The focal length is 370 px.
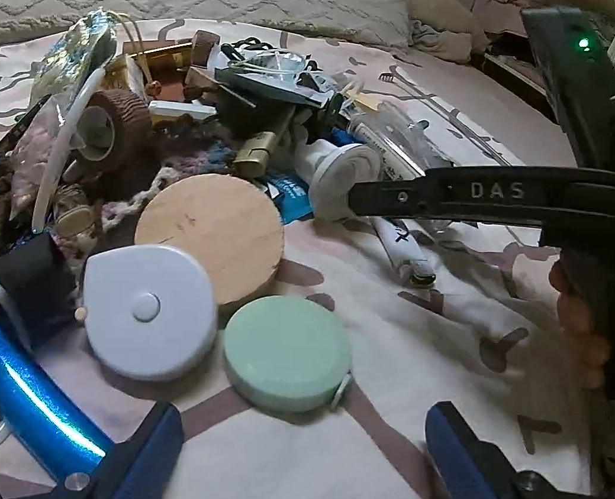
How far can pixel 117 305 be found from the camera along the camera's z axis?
0.108m

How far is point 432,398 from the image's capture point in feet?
0.413

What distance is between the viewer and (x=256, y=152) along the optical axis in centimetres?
17.7

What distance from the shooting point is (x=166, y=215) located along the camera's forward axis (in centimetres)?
14.2

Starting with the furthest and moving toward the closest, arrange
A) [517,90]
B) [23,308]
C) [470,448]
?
[517,90] → [23,308] → [470,448]

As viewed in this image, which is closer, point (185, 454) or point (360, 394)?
point (185, 454)

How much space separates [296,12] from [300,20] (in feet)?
0.068

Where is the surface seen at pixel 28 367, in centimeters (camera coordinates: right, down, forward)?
(-9.1, 3.4, 8.7)

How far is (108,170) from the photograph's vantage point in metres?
0.148

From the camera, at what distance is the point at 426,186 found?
0.451 feet

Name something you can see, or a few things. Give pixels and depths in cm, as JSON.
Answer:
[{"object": "mint green round case", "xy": [288, 356], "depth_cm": 11.6}, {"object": "shiny blue tube", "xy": [32, 387], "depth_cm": 8.3}, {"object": "white tape measure", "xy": [149, 311], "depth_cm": 11.0}, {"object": "round wooden disc", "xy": [211, 236], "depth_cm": 14.1}]

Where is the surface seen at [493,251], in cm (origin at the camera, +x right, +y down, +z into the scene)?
(12.4, -0.2, 22.1)

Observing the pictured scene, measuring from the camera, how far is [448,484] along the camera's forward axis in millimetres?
80

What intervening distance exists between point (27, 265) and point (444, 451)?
144 mm

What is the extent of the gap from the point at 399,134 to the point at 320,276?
13.2 cm

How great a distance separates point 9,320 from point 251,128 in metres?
0.154

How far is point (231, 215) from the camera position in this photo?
0.148 metres
